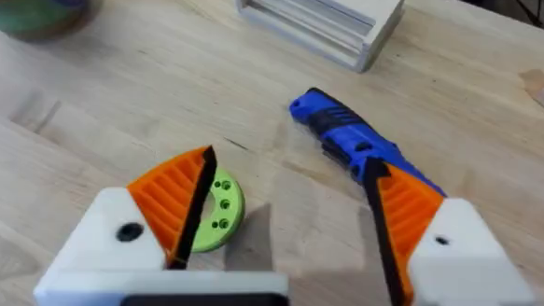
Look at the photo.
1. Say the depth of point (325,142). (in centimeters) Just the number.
35.4
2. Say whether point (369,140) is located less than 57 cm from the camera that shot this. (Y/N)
Y.
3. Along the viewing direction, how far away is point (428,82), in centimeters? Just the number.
40.2
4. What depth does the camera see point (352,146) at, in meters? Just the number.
0.337
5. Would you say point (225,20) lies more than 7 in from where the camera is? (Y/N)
Y.
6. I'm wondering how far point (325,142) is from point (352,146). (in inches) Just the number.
1.2
